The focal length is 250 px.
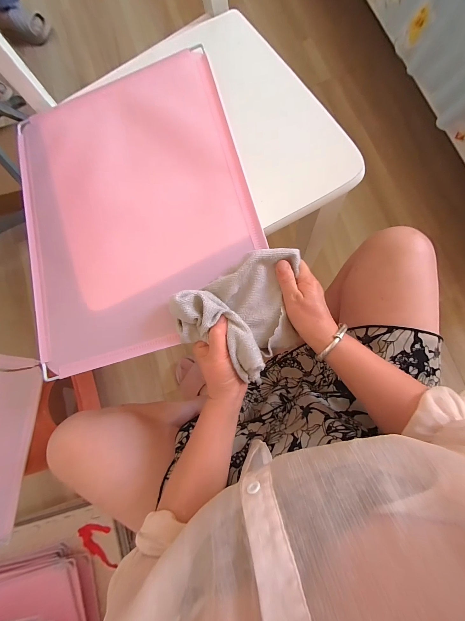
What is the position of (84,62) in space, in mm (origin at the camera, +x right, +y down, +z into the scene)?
(-612, -1020, 1044)

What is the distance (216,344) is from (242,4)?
128.5 centimetres

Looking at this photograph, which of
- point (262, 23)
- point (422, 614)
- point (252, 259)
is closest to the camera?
point (422, 614)

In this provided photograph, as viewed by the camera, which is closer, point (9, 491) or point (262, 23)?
point (9, 491)

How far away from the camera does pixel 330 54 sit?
0.880 meters

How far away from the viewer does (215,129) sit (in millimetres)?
368

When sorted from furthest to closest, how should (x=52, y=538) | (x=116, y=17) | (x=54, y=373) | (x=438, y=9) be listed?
(x=116, y=17)
(x=52, y=538)
(x=438, y=9)
(x=54, y=373)

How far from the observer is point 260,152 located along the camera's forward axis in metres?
0.357

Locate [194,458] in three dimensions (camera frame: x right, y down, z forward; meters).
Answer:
(-0.044, 0.171, 0.293)

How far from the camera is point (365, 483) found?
17.2 cm

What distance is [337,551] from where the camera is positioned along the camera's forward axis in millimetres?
154

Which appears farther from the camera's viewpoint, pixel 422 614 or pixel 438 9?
pixel 438 9

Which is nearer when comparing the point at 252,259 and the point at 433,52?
the point at 252,259

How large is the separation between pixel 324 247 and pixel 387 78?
0.616m

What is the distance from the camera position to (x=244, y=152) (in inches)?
14.03

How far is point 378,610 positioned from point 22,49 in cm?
177.6

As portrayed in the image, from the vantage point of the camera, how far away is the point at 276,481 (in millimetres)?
197

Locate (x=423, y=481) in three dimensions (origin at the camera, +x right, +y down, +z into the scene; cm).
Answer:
(12.2, 11.0, 16.3)

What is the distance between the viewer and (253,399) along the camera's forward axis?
48.7cm

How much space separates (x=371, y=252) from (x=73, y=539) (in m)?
1.000

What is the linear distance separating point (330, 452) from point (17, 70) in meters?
0.660

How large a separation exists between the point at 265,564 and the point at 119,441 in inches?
11.75

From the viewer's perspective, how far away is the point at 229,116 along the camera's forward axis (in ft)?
1.210
